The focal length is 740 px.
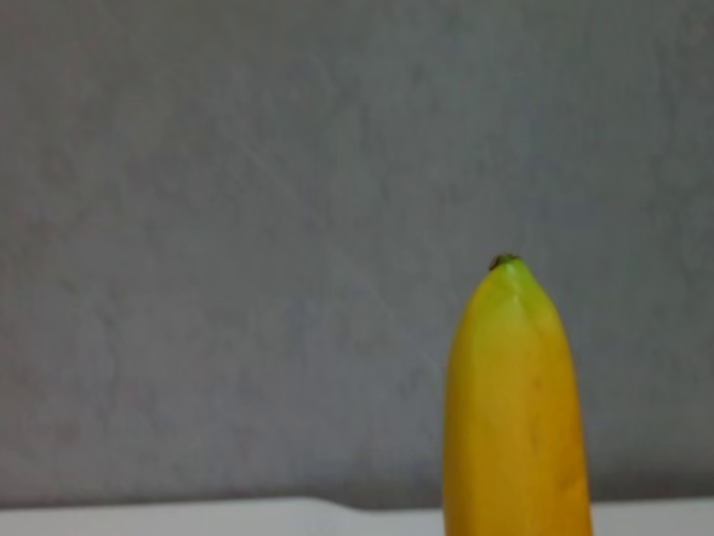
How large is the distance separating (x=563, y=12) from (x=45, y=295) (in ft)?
1.36

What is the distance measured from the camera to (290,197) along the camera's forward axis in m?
0.53

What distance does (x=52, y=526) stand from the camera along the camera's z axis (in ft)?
1.88

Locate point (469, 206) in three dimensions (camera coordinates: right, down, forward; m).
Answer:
(0.084, -0.045, 0.547)

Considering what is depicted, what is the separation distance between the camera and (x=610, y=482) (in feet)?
2.11

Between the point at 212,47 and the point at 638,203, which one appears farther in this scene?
the point at 638,203

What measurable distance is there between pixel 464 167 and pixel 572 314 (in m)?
0.15

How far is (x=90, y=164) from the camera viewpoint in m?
0.51

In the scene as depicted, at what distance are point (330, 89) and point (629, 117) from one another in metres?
0.22

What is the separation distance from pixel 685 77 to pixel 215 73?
331 millimetres

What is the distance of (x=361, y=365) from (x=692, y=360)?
10.79 inches

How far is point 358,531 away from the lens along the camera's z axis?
22.98 inches

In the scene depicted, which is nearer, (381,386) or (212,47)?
(212,47)

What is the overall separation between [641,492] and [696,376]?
0.12 meters

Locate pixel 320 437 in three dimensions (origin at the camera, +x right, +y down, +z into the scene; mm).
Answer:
(-30, 139, 604)

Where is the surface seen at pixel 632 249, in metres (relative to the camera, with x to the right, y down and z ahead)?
(0.213, -0.015, 0.576)

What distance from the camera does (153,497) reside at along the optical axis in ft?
2.01

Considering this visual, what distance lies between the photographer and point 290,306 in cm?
56.0

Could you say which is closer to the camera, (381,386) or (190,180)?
(190,180)

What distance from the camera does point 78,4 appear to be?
47.2cm

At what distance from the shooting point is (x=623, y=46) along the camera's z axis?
0.52 metres
